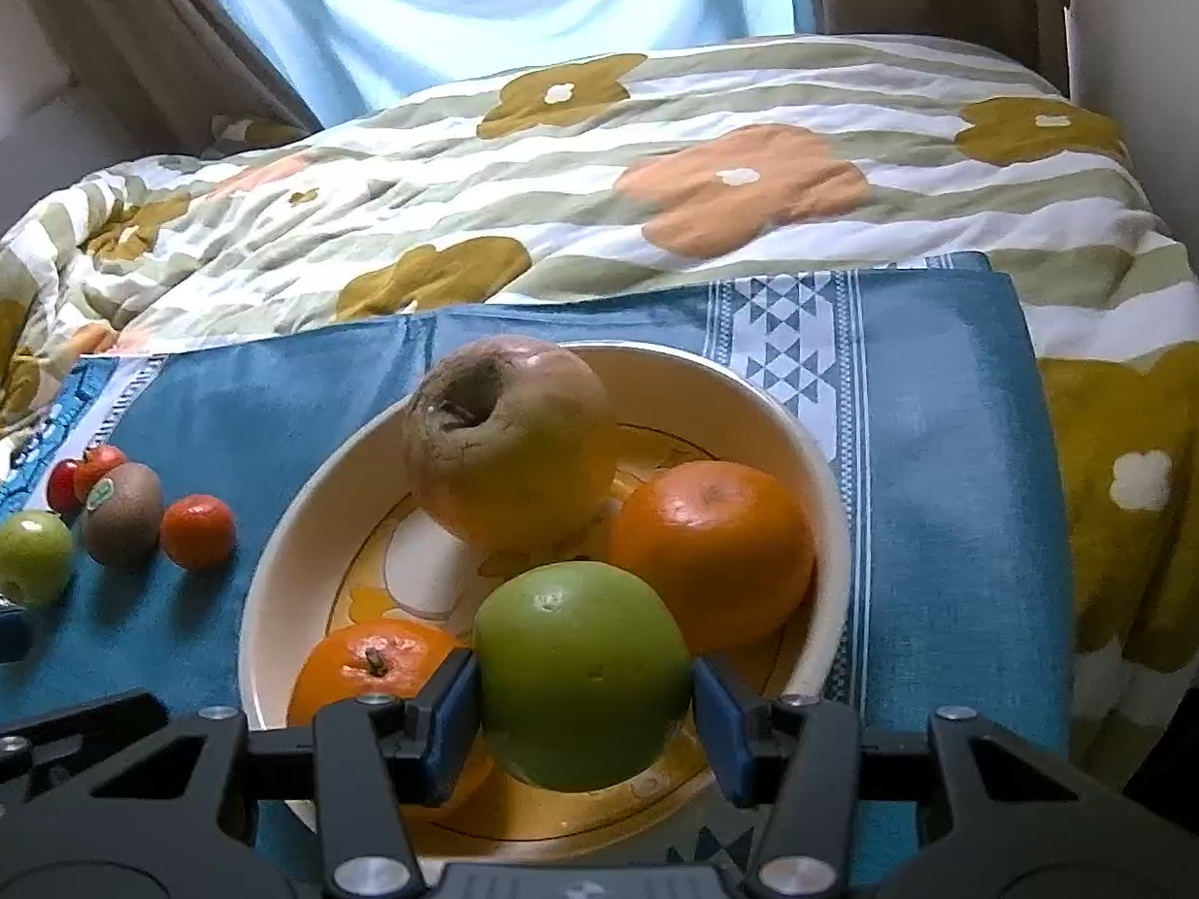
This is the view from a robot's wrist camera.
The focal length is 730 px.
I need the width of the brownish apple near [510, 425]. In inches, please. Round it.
~3 inches

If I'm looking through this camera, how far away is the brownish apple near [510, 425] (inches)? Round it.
~9 inches

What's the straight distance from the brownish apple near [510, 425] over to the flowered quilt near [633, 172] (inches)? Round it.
~28 inches

